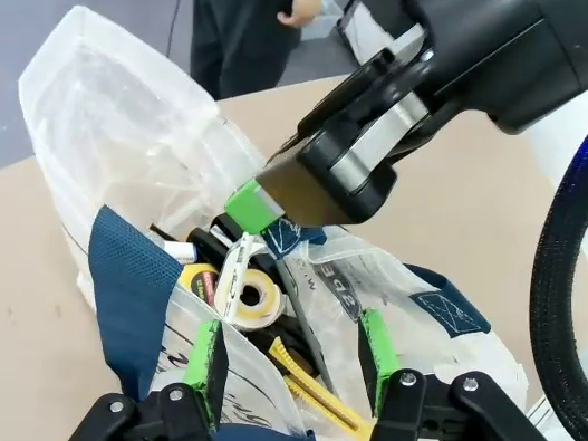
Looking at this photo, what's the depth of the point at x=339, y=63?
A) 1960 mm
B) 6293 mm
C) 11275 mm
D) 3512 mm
A

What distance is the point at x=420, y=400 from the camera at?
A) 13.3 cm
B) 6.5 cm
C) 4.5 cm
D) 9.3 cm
D

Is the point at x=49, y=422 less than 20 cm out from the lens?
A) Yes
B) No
B

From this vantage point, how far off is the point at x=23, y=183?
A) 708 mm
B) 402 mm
B

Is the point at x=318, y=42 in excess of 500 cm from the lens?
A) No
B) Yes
A

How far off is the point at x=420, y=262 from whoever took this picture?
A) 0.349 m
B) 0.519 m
B

